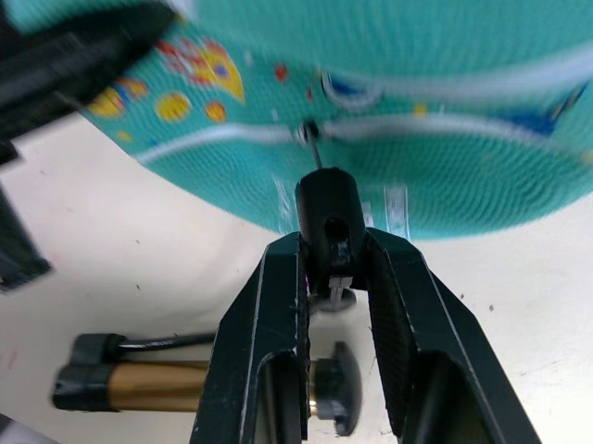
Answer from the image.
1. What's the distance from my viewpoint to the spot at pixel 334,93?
4.0 inches
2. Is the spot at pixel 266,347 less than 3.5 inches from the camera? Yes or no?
yes
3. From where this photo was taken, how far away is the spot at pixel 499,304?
7.8 inches
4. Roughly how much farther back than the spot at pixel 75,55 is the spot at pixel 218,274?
5.4 inches
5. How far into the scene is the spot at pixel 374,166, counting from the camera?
4.6 inches
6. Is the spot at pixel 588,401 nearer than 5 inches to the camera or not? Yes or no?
no
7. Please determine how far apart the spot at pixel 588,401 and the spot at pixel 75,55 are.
10.9 inches
